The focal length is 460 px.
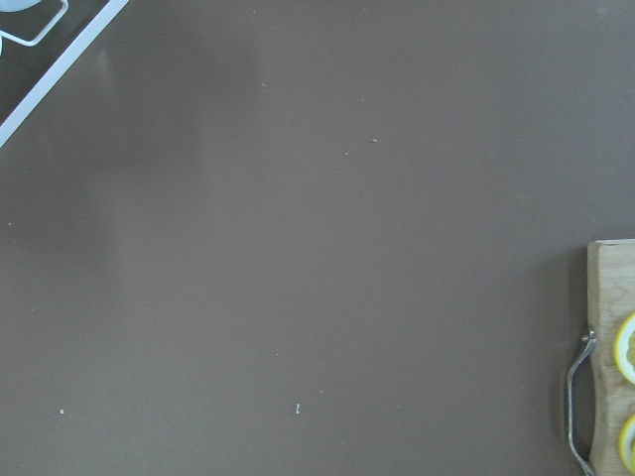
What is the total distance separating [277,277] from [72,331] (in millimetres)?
155

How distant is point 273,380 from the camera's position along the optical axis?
0.336 metres

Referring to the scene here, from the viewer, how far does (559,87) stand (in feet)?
1.049

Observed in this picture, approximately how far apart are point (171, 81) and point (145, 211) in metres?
0.094

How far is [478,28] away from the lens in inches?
12.53

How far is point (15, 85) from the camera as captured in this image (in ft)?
1.067

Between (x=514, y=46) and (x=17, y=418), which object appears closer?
(x=514, y=46)

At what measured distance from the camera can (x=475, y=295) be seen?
0.329 meters

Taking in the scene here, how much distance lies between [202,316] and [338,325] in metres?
0.098

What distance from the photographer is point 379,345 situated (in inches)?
13.10

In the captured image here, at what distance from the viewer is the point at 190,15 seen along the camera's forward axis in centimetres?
32.2

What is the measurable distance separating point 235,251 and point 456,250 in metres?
0.158

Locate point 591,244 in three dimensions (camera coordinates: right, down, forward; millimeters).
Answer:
(190, 3, 320)

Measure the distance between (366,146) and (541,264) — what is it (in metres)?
0.149

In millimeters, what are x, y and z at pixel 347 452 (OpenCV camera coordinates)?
(22, 155, 338)

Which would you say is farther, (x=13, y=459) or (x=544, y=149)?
(x=13, y=459)

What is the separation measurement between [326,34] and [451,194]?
14.2cm

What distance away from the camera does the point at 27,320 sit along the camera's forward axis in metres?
0.336

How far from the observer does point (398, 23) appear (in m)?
0.319

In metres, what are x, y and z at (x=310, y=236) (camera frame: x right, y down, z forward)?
(-0.006, -0.003, 0.329)
